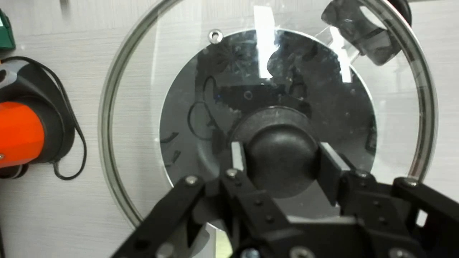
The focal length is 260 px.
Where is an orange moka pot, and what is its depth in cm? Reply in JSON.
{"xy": [19, 133], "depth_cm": 39.9}
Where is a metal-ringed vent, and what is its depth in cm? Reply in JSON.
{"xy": [215, 36], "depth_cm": 21.3}
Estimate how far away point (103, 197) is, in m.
0.508
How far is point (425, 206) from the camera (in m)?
0.106
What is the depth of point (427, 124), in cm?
20.3
